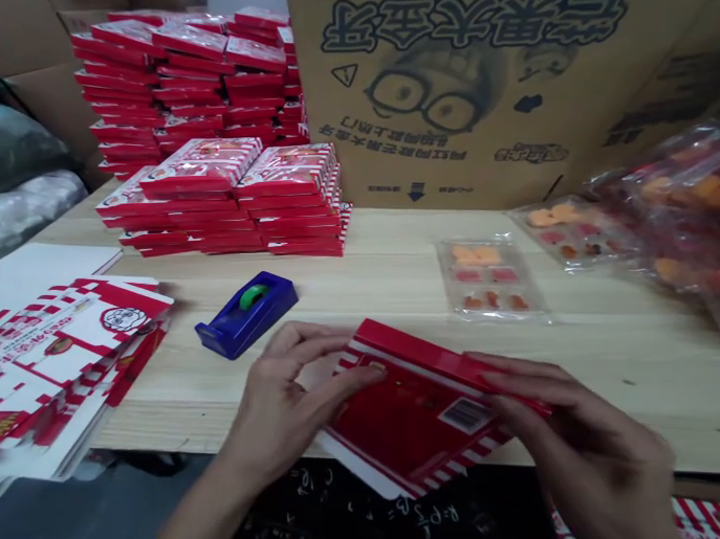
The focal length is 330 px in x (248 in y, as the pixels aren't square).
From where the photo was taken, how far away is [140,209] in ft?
1.710

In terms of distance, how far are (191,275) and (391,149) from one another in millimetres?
478

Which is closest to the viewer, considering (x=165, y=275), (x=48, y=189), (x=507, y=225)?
(x=165, y=275)

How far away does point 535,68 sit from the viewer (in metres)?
0.452

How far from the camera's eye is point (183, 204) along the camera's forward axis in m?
0.487

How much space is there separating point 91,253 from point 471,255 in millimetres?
743

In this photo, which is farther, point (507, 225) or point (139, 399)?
point (507, 225)

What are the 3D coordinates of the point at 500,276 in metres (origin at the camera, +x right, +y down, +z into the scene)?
(0.225, 0.013, 0.560)

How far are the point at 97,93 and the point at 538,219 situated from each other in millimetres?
972

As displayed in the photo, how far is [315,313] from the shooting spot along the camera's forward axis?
0.506 metres

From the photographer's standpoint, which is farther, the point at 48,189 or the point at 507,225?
the point at 48,189

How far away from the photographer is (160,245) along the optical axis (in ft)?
1.916

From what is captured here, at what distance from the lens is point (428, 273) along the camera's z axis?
576 millimetres

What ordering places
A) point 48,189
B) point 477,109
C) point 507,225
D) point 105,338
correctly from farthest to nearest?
point 48,189 > point 507,225 > point 477,109 > point 105,338

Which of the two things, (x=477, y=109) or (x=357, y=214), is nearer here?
(x=477, y=109)

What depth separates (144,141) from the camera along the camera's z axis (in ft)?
2.314

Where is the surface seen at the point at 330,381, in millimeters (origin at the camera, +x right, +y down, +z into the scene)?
(-23, 107, 248)

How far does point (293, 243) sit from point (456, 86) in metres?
0.410

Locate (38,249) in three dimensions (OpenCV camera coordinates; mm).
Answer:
(-677, -56, 641)

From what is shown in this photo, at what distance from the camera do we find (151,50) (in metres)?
0.577

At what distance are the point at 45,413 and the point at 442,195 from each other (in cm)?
74.8

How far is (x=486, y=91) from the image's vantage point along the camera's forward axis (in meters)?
0.486

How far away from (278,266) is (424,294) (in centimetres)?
26.6
